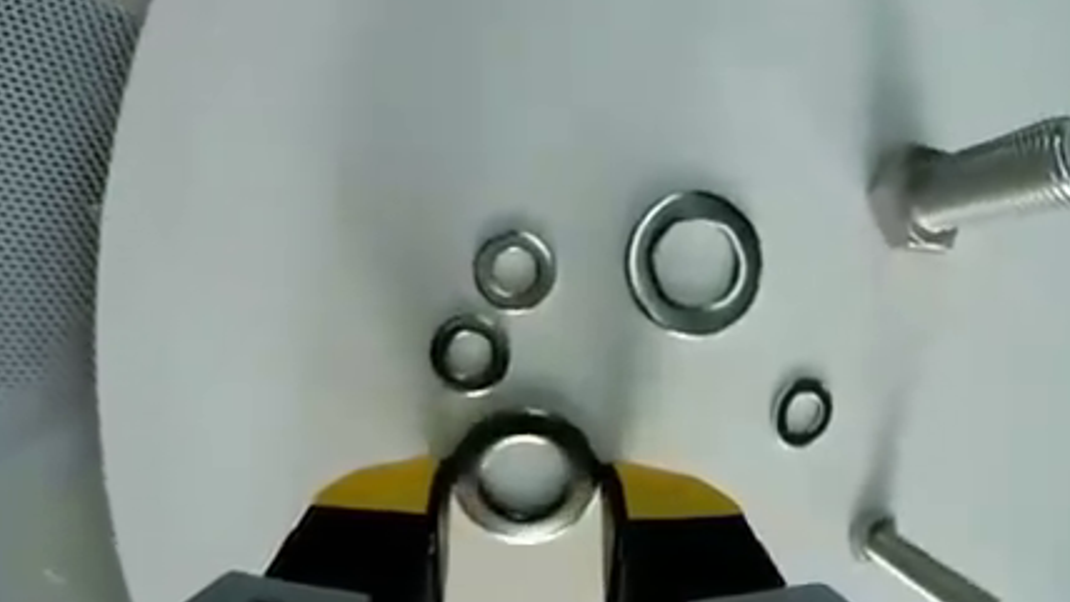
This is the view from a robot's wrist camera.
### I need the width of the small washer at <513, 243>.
2.0 cm

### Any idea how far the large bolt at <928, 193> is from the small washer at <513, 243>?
11.0 cm

